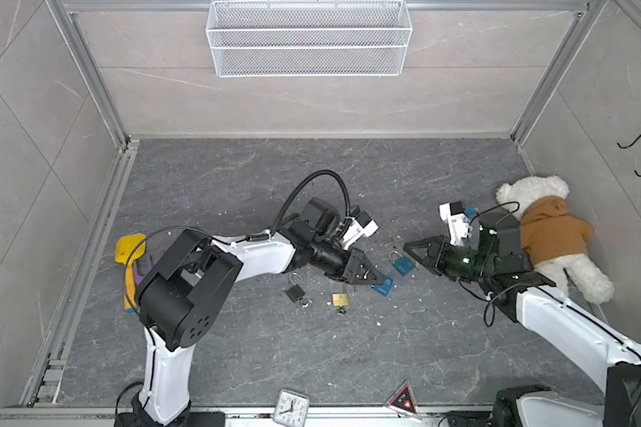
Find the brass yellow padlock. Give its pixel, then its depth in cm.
(339, 299), 91.1 cm
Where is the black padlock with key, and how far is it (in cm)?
(296, 294), 91.7 cm
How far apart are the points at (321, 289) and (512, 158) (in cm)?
68.7
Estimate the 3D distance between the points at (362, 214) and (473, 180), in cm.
44.8
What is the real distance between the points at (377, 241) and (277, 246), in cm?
41.7
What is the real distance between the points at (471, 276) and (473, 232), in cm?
32.3
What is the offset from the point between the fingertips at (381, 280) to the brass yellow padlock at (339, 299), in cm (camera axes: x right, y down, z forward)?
-7.8, 5.7, 6.3
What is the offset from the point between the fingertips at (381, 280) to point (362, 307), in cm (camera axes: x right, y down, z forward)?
-2.9, 7.2, 5.9
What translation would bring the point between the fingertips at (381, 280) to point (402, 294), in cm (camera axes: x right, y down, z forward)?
6.4, 5.0, 8.1
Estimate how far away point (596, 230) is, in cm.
97.6
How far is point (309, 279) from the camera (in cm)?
94.7
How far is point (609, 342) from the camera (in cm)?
48.5
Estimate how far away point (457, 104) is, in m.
1.189
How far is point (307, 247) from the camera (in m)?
0.745
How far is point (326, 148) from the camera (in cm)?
120.9
